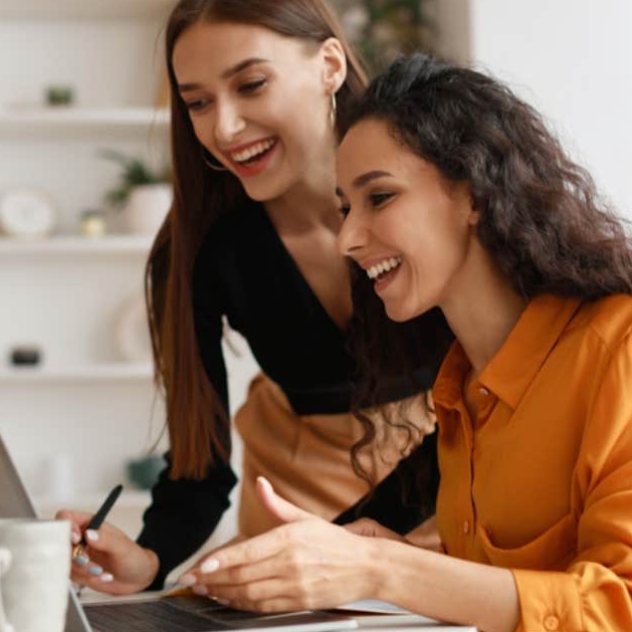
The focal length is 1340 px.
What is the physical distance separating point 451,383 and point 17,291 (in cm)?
302

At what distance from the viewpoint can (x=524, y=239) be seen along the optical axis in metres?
1.33

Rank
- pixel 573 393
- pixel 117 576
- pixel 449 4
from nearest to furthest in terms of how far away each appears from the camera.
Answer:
pixel 573 393 → pixel 117 576 → pixel 449 4

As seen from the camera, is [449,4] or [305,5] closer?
[305,5]

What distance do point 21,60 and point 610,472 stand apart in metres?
3.50

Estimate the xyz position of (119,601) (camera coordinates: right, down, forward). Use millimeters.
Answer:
(-198, 287, 1337)

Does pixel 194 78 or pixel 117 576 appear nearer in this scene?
pixel 117 576

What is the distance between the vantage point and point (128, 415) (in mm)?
4241

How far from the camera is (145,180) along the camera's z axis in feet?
13.5

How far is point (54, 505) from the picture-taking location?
13.2 feet

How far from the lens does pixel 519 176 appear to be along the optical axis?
53.5 inches

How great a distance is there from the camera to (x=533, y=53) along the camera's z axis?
3.13m

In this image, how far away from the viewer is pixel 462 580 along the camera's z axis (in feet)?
3.58

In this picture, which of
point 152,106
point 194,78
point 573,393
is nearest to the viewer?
point 573,393

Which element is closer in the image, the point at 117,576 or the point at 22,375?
the point at 117,576

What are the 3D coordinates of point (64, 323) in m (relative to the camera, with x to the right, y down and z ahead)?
(-0.80, 0.02, 4.26)

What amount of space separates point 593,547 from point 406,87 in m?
0.56

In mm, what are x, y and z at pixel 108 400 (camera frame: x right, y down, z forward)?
(-661, 268, 4237)

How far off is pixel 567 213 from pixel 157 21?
10.5ft

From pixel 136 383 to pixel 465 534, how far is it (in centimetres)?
297

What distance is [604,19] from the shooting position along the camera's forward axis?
312 centimetres

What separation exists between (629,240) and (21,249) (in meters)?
2.93

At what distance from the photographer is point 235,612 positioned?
3.85 feet
